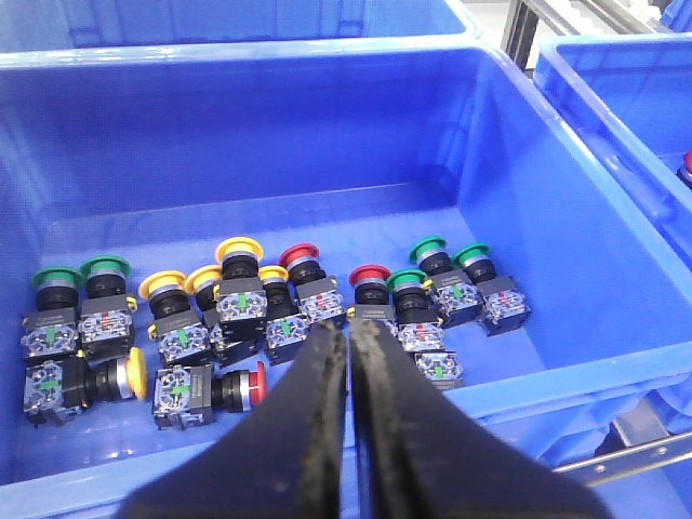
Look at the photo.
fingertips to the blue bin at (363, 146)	42.5cm
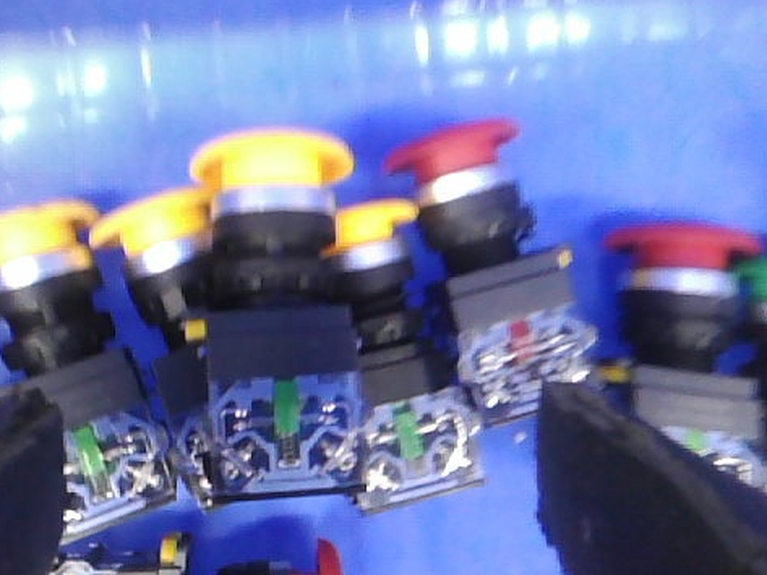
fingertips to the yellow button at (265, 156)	8.3cm
